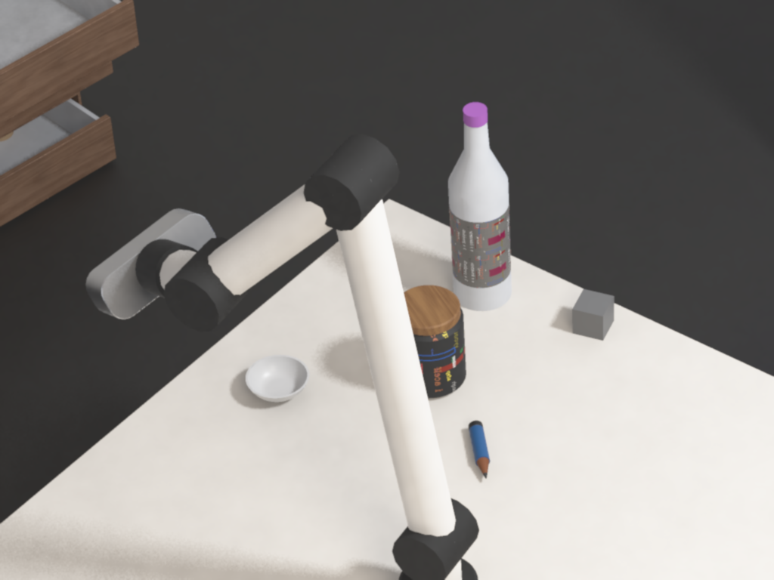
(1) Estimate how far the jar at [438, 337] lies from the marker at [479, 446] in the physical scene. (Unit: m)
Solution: 0.14 m
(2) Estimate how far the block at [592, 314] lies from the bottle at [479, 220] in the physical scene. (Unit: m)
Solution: 0.19 m
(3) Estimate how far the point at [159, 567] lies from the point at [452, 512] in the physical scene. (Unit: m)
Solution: 0.39 m
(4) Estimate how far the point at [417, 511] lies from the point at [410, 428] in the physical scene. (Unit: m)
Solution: 0.12 m
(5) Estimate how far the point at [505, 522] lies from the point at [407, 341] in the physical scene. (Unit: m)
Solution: 0.43 m
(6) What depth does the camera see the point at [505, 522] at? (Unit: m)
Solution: 3.59 m
